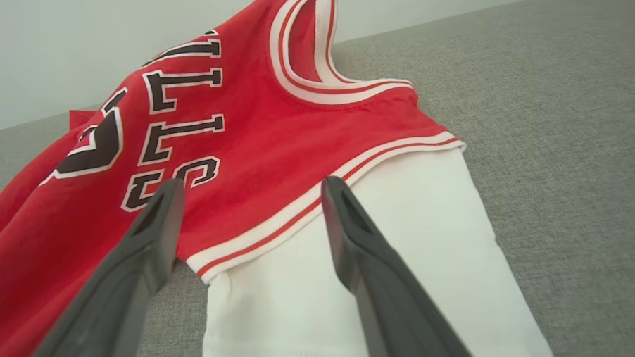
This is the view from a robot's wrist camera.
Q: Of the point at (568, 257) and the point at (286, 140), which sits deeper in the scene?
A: the point at (286, 140)
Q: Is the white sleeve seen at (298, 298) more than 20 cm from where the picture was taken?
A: no
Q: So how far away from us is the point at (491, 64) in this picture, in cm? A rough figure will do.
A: 28 cm
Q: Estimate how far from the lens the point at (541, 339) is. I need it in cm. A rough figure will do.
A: 14 cm
